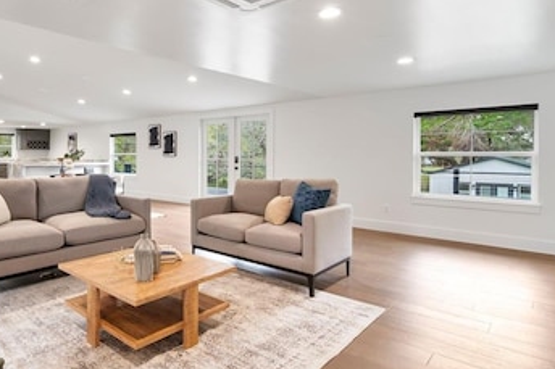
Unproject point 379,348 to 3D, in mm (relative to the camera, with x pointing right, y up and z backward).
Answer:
(548, -966, -2554)

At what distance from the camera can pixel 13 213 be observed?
3130mm

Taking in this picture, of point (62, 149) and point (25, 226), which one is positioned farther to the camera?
point (62, 149)

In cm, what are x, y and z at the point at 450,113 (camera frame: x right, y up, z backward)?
(214, 97, -566)

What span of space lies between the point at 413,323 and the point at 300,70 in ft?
9.26

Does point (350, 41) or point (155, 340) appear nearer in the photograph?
point (155, 340)

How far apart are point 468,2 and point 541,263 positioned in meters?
3.19

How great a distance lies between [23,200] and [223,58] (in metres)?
2.48

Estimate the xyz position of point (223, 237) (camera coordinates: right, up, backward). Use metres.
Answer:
(-0.57, -0.50, -3.69)

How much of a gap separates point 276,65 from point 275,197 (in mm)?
1464

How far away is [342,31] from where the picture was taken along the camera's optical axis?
321 centimetres

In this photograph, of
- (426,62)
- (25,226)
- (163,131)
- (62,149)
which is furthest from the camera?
(62,149)

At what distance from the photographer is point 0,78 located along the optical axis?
604 cm

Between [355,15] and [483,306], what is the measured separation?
2.38 m

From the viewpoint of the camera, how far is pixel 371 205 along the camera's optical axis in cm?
629

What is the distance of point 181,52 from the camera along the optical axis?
353 centimetres

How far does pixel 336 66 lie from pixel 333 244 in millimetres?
2036

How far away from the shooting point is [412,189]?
596 cm

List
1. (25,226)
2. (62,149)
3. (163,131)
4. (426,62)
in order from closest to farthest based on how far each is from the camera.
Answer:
(25,226), (426,62), (163,131), (62,149)

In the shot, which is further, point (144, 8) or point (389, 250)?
point (389, 250)

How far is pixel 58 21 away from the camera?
2.43 meters

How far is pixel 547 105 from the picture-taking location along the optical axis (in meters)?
5.14

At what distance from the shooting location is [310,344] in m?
2.48
